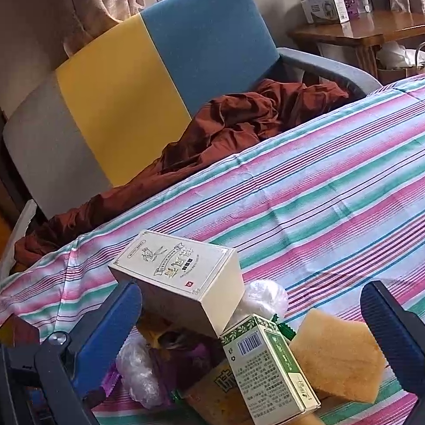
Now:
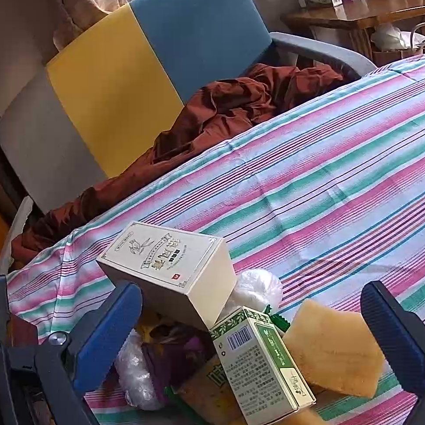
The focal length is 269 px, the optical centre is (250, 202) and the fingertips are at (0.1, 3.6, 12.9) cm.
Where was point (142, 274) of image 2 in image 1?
[156, 281]
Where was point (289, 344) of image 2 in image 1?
[295, 350]
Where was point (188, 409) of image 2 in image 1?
[194, 413]
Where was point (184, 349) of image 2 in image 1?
[191, 355]
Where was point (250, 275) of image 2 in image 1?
[258, 285]
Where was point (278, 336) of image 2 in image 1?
[284, 343]
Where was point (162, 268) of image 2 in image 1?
[175, 275]
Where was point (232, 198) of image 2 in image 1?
[239, 211]
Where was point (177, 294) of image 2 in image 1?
[190, 300]
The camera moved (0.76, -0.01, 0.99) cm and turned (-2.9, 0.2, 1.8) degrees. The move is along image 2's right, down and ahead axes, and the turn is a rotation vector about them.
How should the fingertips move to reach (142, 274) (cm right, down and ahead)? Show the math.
In image 1: (156, 281)
Lens distortion: large, but it has little effect on this depth
Without the rotation = (156, 281) rotated by (2.9, -0.2, -1.8) degrees = (159, 269)
Disparity in x = 159 - 142 = 17 px
Pixels from centre = 159 - 250 = -91 px
Depth = (focal length * move right - pixels from centre * move ahead) / disparity = (269 * 0.76 - (-91) * 0.99) / 17 = (204.44 - (-90.09)) / 17 = 294.53 / 17 = 17.3 cm
Right of the camera: about -7.5 cm
Down from the camera: about 5.1 cm
From the fingertips = (right, down, depth) - fingertips = (-7.5, 5.1, 17.3) - (0.1, 3.6, 12.9) = (-7.6, 1.5, 4.4) cm
Between the fingers? no
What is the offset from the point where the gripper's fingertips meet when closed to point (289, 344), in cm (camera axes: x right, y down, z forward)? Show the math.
In image 1: (295, 350)
Lens distortion: too large to triangulate
Estimated depth: about 15.4 cm
Right of the camera: about 2.5 cm
Down from the camera: about 9.1 cm
From the fingertips = (right, down, depth) - fingertips = (2.5, 9.1, 15.4) - (0.1, 3.6, 12.9) = (2.4, 5.5, 2.5) cm
Between the fingers? no
